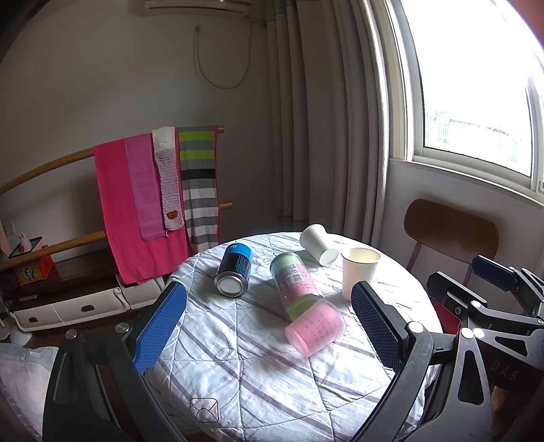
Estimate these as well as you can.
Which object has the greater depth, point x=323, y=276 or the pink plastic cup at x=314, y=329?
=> point x=323, y=276
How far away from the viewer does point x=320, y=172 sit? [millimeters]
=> 1164 mm
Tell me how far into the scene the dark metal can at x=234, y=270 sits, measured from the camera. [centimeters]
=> 37.1 cm
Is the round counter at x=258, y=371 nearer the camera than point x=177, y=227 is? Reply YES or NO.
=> YES
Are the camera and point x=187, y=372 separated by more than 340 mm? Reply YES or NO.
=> NO
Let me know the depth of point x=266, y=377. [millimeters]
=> 221 mm
